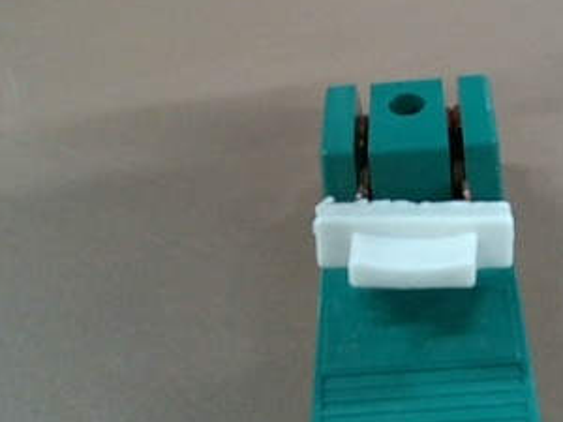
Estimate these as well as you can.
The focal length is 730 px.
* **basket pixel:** Not visible
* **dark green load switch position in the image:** (x=419, y=385)
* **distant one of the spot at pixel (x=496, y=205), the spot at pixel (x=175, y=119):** The spot at pixel (x=175, y=119)
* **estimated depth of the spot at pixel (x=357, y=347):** 14.6 cm
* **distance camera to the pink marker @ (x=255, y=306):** Not visible
